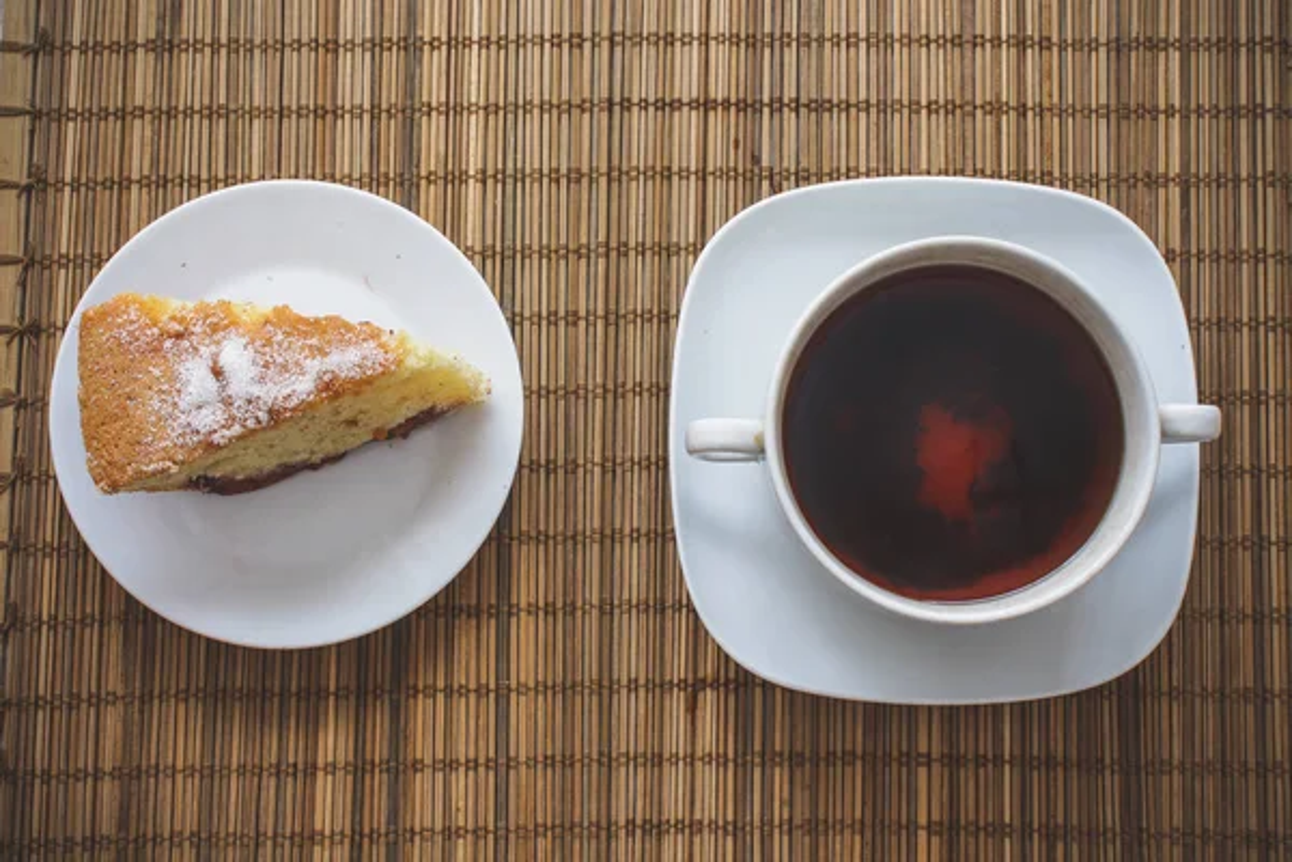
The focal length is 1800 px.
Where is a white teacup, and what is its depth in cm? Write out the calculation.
Position in the image: (1122, 371)
Edges: (692, 423), (1217, 432)
Apparent size = √((1217 - 692)² + (432 - 423)²) = 525 px
Real size ≈ 14.4 cm
Distance = focal length · real size / apparent size = 1800 · 14.4 / 525 = 49.4 cm
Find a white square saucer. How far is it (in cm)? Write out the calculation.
Position in the image: (756, 531)
Edges: (817, 186), (993, 699)
Apparent size = √((993 - 817)² + (699 - 186)²) = 542 px
Real size ≈ 15.9 cm
Distance = focal length · real size / apparent size = 1800 · 15.9 / 542 = 52.8 cm
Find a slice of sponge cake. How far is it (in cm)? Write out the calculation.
Position in the image: (246, 393)
Edges: (82, 397), (487, 384)
Apparent size = √((487 - 82)² + (397 - 384)²) = 405 px
Real size ≈ 12.4 cm
Distance = focal length · real size / apparent size = 1800 · 12.4 / 405 = 55.1 cm
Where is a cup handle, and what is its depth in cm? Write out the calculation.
Position in the image: (726, 440)
Edges: (687, 438), (761, 440)
Apparent size = √((761 - 687)² + (440 - 438)²) = 74 px
Real size ≈ 2.0 cm
Distance = focal length · real size / apparent size = 1800 · 2.0 / 74 = 48.6 cm
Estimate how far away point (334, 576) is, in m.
0.57
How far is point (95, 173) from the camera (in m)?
0.60
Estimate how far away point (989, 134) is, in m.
0.60
